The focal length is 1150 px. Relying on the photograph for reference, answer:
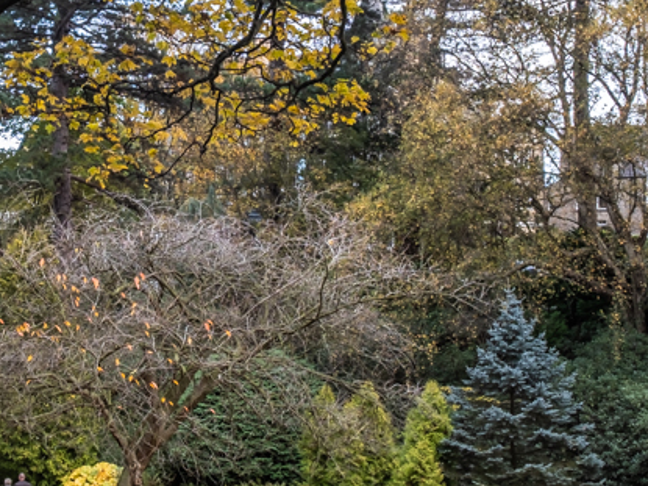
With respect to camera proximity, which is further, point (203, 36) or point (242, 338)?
point (242, 338)

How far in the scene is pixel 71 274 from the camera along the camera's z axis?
13.3 metres

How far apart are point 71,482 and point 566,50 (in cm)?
1315

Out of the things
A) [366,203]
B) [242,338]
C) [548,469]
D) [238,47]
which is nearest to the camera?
[238,47]

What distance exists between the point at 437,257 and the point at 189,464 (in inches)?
257

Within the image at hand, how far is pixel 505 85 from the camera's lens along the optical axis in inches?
923

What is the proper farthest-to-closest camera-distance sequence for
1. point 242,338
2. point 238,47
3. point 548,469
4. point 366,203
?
point 366,203, point 548,469, point 242,338, point 238,47

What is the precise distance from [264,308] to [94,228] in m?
2.90

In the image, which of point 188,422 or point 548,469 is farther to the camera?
point 548,469

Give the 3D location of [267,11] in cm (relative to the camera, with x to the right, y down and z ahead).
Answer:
(-33, -131, 657)

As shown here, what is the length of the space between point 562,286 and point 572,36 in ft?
18.0

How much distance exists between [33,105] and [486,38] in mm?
18649

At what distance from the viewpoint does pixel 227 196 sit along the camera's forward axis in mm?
27090

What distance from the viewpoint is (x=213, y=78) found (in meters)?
6.56

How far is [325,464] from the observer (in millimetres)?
19491

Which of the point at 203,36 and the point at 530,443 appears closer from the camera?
the point at 203,36

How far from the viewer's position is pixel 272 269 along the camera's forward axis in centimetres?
1289

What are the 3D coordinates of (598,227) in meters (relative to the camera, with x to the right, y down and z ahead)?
(5.14, -0.29, 22.70)

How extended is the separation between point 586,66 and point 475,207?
3.32 m

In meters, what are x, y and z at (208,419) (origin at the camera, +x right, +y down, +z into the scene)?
(-2.41, 3.66, 23.74)

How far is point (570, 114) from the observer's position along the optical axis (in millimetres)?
23696

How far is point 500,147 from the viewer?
74.9ft

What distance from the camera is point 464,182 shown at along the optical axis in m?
22.9
